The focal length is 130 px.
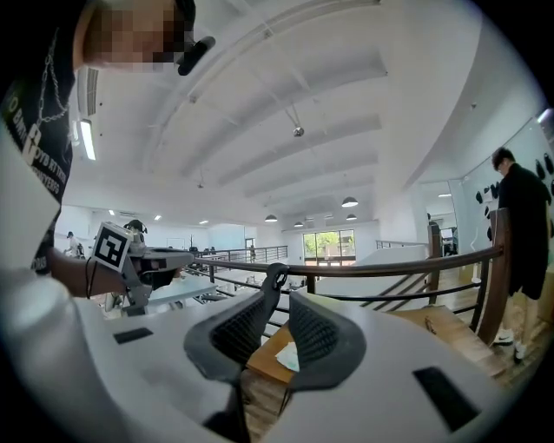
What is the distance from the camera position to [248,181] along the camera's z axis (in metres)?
4.83

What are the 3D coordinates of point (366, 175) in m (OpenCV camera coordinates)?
(3.401, -1.768, 4.350)

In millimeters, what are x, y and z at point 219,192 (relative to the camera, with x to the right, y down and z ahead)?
(-2468, -1257, 5299)

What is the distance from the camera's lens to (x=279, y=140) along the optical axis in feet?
9.97

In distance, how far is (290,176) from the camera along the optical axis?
4736 millimetres

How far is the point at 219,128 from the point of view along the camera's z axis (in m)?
2.36

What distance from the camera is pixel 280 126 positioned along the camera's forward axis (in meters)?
2.57

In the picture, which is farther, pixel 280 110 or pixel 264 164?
pixel 264 164

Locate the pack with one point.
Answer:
(289, 356)

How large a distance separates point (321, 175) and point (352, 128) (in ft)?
6.35

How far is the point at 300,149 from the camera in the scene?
10.536 feet

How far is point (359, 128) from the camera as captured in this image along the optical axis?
244.0cm

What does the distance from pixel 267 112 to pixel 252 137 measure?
35.28 inches

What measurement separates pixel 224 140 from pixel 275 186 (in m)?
2.75

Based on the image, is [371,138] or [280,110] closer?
[280,110]

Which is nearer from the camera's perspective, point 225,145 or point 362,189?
point 225,145

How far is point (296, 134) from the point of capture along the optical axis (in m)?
1.82

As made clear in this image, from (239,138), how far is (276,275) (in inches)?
118.67
